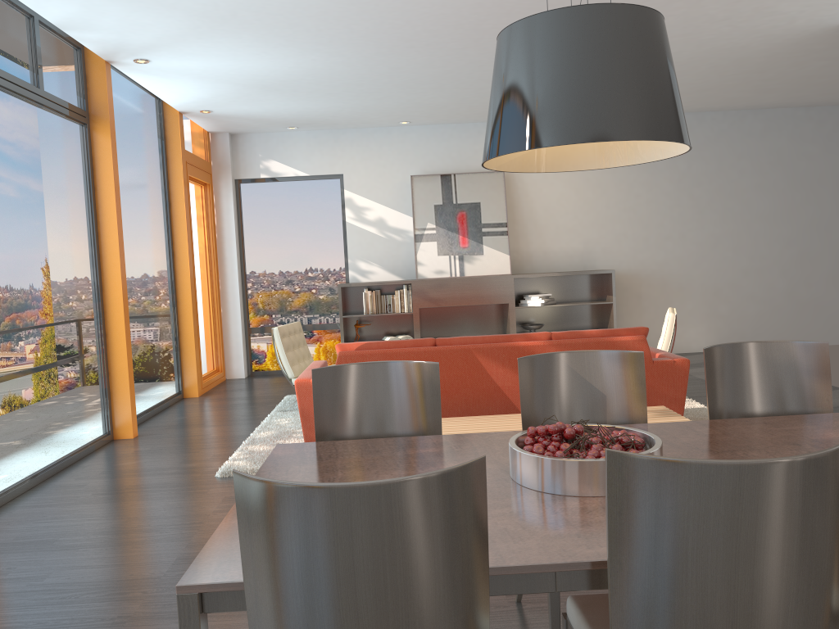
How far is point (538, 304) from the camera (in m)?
9.068
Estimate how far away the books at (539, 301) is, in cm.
908.4
